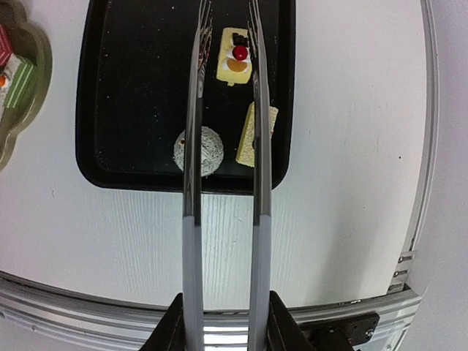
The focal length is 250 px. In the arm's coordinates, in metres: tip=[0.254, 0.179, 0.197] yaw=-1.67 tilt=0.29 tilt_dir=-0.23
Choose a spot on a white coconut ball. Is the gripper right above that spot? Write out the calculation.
White coconut ball: at (212, 142)
Spot straight below the gripper: (220, 195)
Offset right in the image ≈ -0.008 m
Offset up in the image ≈ 0.057 m
Image right, in the arm's axes = (cos(yaw), sin(yaw)) = (cos(-1.67), sin(-1.67)) = (-0.099, -0.995)
Image up, in the arm's axes = (-sin(yaw), cos(yaw)) = (0.995, -0.099)
Move = offset right × image right + offset up × image up = -0.008 × (-0.099, -0.995) + 0.057 × (0.995, -0.099) = (0.058, 0.002) m
Target = tip + move = (0.254, 0.179) + (0.058, 0.002) = (0.312, 0.181) m
Distance to move = √(0.058² + 0.002²) = 0.058 m
Lined up (within 0.02 m)? 0.058 ≥ 0.02, so no
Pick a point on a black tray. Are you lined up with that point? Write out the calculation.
Black tray: at (137, 40)
Spot straight below the gripper: (220, 195)
Offset right in the image ≈ -0.096 m
Offset up in the image ≈ 0.181 m
Image right, in the arm's axes = (cos(yaw), sin(yaw)) = (cos(-1.67), sin(-1.67)) = (-0.099, -0.995)
Image up, in the arm's axes = (-sin(yaw), cos(yaw)) = (0.995, -0.099)
Move = offset right × image right + offset up × image up = -0.096 × (-0.099, -0.995) + 0.181 × (0.995, -0.099) = (0.190, 0.078) m
Target = tip + move = (0.254, 0.179) + (0.190, 0.078) = (0.444, 0.257) m
Distance to move = √(0.190² + 0.078²) = 0.205 m
Lined up (within 0.02 m)? 0.205 ≥ 0.02, so no
